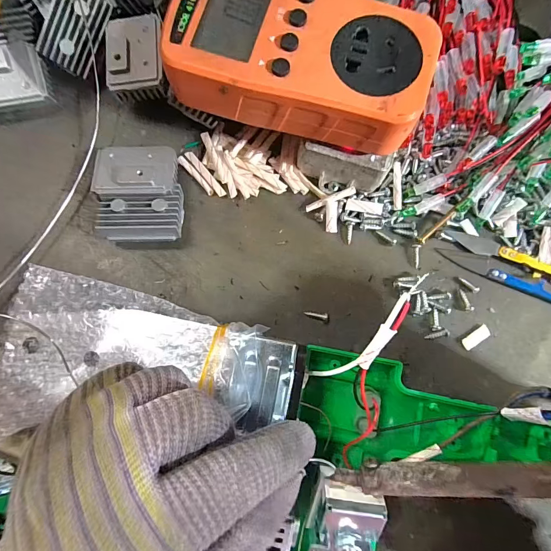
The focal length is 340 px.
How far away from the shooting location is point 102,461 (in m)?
0.102

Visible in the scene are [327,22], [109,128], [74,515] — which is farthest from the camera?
[109,128]

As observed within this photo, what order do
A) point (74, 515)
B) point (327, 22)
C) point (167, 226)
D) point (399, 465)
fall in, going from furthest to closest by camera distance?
point (167, 226)
point (327, 22)
point (399, 465)
point (74, 515)

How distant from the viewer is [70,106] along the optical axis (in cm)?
22.2

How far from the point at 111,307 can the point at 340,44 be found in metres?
0.172

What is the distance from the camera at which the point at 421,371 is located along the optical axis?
8.09 inches

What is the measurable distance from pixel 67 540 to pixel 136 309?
0.108 metres

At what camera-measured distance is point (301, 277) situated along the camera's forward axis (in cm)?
21.1

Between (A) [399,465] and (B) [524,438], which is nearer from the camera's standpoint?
(A) [399,465]

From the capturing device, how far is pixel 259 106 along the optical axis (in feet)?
0.561

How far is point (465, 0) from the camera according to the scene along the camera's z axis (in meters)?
0.203

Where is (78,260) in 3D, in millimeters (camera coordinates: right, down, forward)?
(-119, -9, 206)

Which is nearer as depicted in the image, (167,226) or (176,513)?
(176,513)

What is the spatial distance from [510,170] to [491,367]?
4.71 inches

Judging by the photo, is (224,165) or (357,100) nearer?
(357,100)

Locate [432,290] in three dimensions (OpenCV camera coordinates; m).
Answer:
(0.099, 0.009, 0.216)

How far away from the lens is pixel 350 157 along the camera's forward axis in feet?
0.632

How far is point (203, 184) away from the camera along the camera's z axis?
21.7 cm

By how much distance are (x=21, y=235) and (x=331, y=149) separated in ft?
0.622

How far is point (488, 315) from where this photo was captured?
0.700 ft

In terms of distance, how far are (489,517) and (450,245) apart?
0.526 ft

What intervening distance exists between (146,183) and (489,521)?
275 mm

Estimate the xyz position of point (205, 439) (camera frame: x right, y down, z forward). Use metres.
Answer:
(-0.024, 0.055, 0.114)
